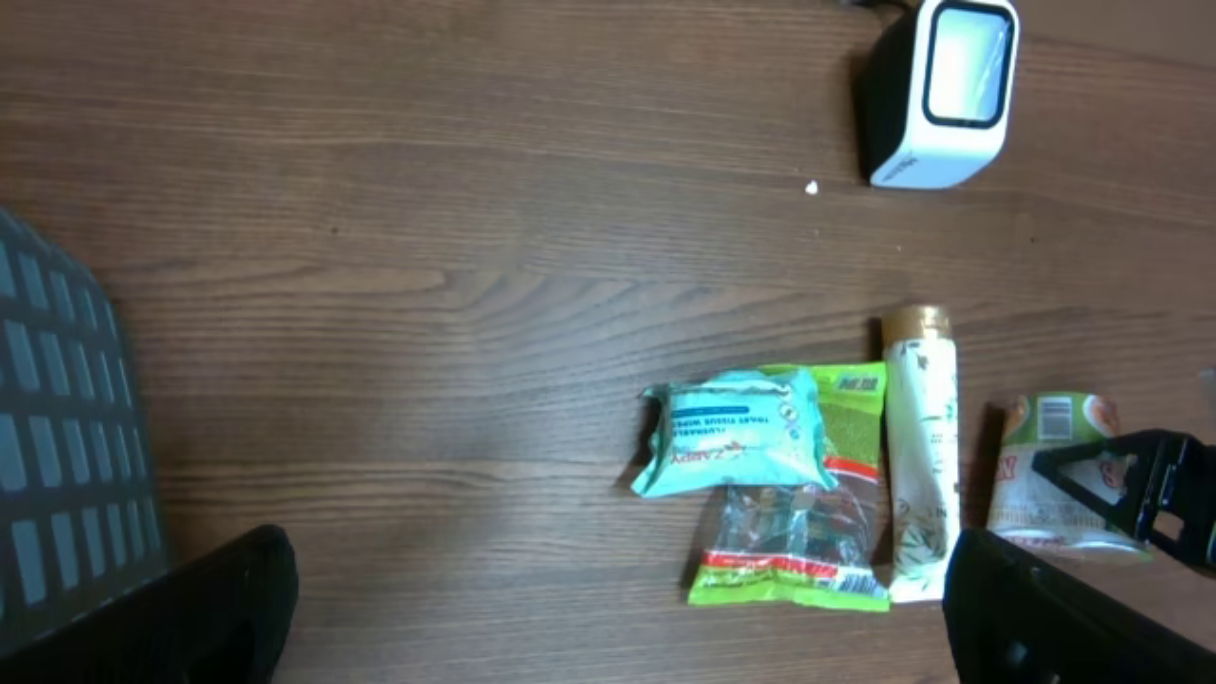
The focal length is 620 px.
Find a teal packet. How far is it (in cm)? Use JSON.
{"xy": [736, 436], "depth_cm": 38.1}
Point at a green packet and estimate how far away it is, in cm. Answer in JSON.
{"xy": [795, 542], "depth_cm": 40.9}
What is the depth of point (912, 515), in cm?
42.4
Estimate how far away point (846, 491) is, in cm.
41.0
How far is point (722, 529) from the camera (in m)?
0.40
